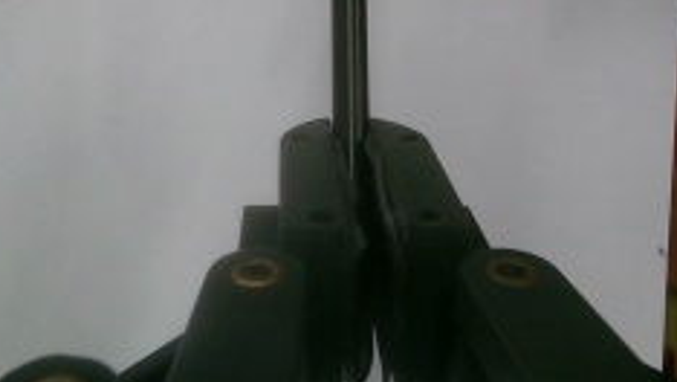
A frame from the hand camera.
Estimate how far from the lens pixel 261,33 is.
0.193 metres

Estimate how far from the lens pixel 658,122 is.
0.224 metres

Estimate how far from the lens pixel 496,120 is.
0.205 metres

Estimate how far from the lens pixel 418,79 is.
0.203 metres

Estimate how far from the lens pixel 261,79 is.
0.187 metres

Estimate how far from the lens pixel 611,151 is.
0.213 metres

